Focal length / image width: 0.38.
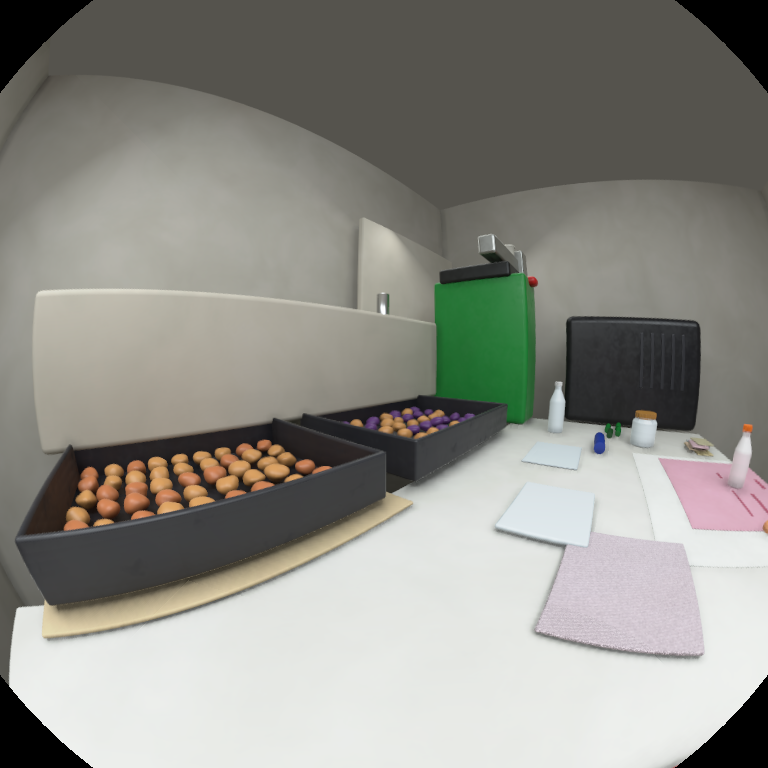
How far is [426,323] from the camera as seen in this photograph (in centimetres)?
146.4

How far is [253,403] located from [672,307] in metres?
2.398

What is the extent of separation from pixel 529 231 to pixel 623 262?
0.764 meters

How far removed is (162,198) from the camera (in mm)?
770

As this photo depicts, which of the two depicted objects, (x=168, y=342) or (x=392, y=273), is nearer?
(x=168, y=342)

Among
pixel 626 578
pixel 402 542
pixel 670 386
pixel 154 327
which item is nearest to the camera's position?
pixel 626 578

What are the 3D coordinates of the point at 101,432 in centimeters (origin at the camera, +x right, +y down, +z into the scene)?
(-69.1, 11.9, 46.3)

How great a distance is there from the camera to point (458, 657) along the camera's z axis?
20.4 cm

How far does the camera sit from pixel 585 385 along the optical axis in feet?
4.013

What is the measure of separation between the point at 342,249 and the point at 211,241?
761 mm

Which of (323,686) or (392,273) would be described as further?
(392,273)

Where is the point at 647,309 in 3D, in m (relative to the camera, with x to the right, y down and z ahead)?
(1.759, -0.497, 1.327)

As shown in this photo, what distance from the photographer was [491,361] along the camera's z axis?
1.343 meters

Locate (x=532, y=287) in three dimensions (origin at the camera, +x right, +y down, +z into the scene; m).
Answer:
(0.767, -0.498, 1.309)

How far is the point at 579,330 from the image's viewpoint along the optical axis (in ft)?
4.013

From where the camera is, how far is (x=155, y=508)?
39.7 centimetres

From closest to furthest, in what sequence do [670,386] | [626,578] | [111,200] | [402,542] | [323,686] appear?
[323,686]
[626,578]
[402,542]
[111,200]
[670,386]

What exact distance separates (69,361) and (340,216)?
1.523 metres

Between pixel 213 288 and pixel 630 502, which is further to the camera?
pixel 213 288

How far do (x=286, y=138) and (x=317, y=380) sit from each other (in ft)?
4.559

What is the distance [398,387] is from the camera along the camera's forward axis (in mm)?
1317

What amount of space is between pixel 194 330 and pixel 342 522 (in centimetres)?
60.6

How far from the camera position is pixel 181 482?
0.475m
